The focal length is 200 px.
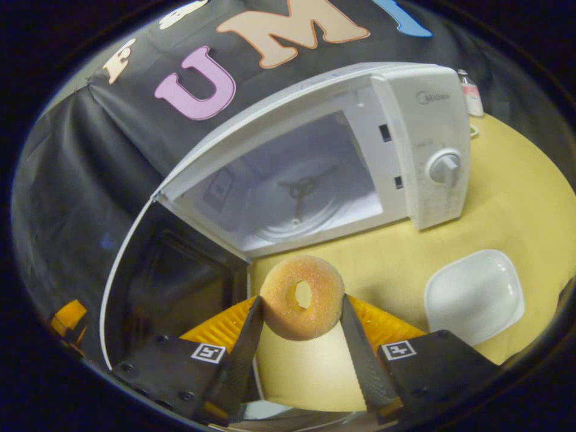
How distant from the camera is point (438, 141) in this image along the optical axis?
12.6cm

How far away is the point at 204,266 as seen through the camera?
32.6cm

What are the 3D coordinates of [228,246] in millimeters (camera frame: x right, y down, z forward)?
(-118, 67, 360)

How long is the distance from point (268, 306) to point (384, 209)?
0.23 m

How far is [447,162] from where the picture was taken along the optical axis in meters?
0.14

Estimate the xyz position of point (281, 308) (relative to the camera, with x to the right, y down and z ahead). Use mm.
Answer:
(-6, 72, 118)

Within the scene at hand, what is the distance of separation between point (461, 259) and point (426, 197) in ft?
0.39

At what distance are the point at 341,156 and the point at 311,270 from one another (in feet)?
1.18

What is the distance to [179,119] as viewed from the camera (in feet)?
1.55

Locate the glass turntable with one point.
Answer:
(299,197)

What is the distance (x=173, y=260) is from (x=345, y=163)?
405 mm

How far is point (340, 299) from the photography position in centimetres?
12.1

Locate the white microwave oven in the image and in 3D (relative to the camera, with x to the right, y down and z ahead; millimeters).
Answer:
(425, 120), at (117, -96, 114)

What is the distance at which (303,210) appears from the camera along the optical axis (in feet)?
1.18

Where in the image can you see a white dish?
[475, 297]

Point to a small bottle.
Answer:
[470, 92]

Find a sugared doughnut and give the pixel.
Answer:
(301, 297)

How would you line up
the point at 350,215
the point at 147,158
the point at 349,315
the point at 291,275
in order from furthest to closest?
the point at 147,158, the point at 350,215, the point at 291,275, the point at 349,315

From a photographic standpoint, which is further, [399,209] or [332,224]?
[332,224]

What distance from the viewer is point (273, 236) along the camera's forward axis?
14.10 inches

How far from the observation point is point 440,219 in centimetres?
22.0

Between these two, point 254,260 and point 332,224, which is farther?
point 254,260
